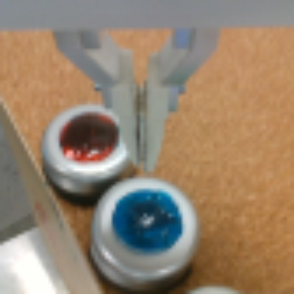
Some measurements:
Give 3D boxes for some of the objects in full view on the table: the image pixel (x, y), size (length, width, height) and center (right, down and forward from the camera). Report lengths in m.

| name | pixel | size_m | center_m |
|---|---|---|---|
| silver jar with red top | [82, 152] | [0.066, 0.057, 0.044] | [-0.046, 0.007, 0.272] |

